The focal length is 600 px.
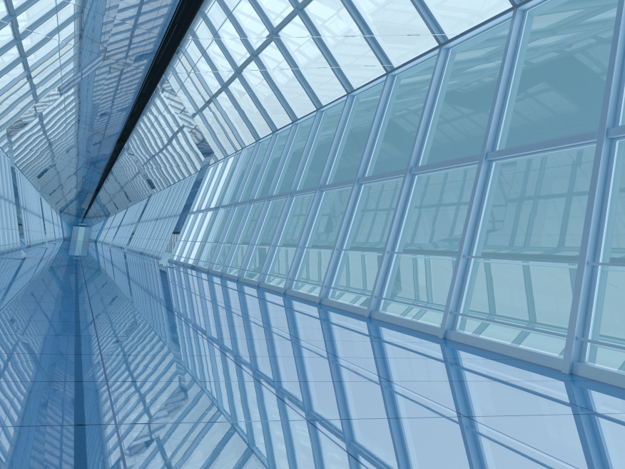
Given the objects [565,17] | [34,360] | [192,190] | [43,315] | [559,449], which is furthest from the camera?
[565,17]

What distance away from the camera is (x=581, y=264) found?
6052mm

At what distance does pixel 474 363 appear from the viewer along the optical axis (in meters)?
6.08

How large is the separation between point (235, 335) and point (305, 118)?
36.0 ft

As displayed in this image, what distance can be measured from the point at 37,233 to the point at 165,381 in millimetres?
38022

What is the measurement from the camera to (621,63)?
6.35 metres

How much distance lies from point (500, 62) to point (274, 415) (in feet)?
153

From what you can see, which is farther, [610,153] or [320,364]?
[610,153]

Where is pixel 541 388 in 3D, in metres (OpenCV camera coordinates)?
(1.73, 1.10, 5.13)

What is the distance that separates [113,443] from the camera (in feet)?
10.0

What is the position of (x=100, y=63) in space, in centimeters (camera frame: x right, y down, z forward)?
(-363, -284, 990)

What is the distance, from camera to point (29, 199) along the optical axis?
126ft

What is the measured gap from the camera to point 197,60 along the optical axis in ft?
30.2

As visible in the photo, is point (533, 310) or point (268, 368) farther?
point (533, 310)

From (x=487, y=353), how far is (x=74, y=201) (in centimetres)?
5558

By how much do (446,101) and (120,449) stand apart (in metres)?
41.8

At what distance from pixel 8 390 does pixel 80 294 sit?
6433mm

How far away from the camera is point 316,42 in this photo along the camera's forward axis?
8.99 meters

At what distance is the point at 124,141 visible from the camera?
18.0 metres

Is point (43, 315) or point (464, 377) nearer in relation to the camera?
point (464, 377)

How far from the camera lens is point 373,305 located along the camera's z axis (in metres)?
9.70

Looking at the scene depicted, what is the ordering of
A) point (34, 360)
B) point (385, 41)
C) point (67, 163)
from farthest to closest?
point (67, 163)
point (385, 41)
point (34, 360)

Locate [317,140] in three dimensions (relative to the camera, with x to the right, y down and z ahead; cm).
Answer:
(33, -531, 3513)
